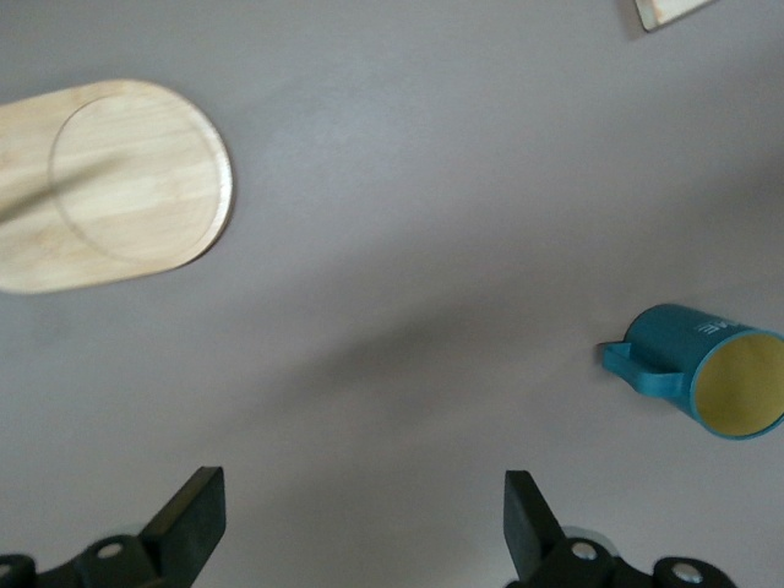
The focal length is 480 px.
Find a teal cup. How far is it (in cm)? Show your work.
Pixel: (712, 376)
Edges: (685, 412), (713, 315)
Span in pixels = sqrt((713 - 685)^2 + (412 - 315)^2) = 101 px
True span: about 7.5 cm
Distance from the camera = focal length * true span / span in pixels = 480 * 7.5 / 101 = 35.6 cm
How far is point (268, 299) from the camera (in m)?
0.378
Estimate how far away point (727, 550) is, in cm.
46.7
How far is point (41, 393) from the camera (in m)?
0.380
